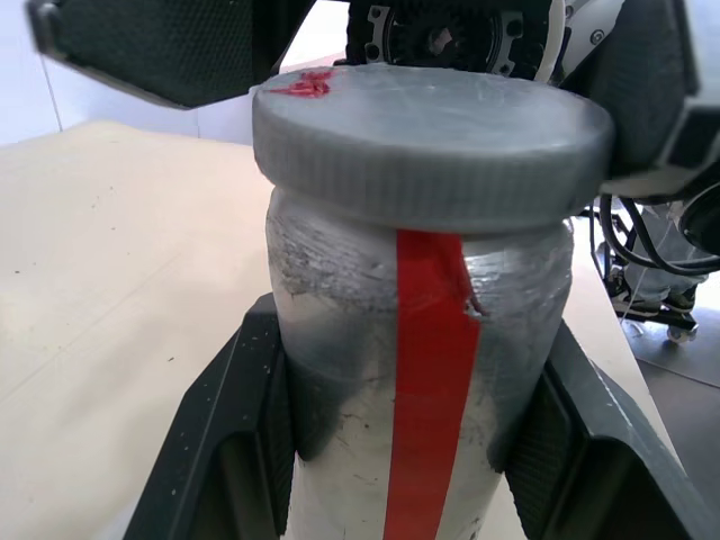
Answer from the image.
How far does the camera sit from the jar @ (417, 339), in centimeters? 5.7
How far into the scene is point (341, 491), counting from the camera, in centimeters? 7.4
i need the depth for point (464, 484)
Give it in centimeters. 7.1
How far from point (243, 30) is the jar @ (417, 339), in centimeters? 6.0
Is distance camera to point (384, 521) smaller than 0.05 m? No.
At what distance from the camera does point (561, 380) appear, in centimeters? 6.4
